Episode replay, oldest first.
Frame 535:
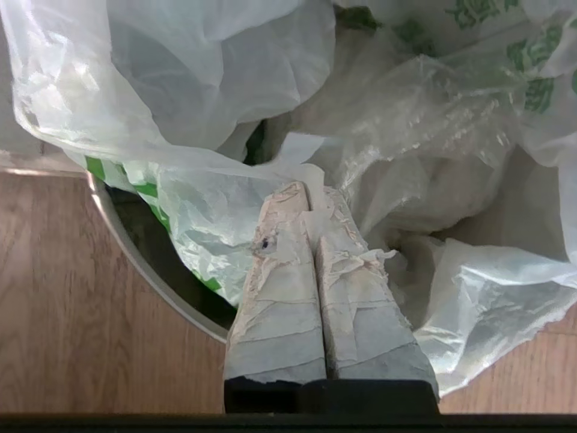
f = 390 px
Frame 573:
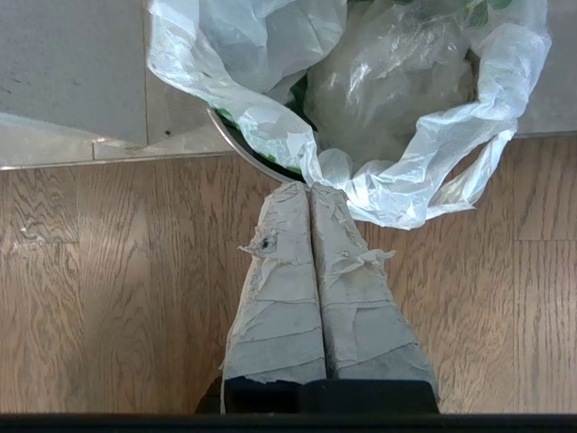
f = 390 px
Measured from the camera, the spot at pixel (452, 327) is 21.0 inches away.
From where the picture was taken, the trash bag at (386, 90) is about 11.1 inches away.
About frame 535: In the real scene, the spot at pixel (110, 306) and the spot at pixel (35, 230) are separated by 5.3 inches, point to point.
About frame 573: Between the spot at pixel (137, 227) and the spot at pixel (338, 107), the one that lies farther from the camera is the spot at pixel (137, 227).
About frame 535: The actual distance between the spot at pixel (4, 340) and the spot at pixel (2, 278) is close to 3.2 inches.
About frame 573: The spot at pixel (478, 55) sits 10.4 inches from the camera.
